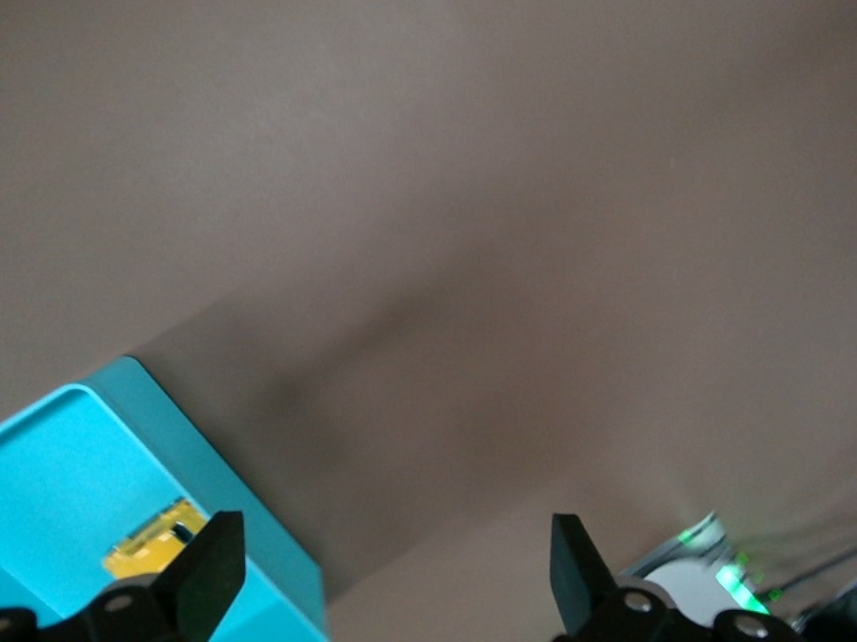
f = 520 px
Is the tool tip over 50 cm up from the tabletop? No.
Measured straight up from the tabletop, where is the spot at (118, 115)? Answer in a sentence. It's 0.0 cm up.
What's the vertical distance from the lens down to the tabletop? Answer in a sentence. It's 47.5 cm up.
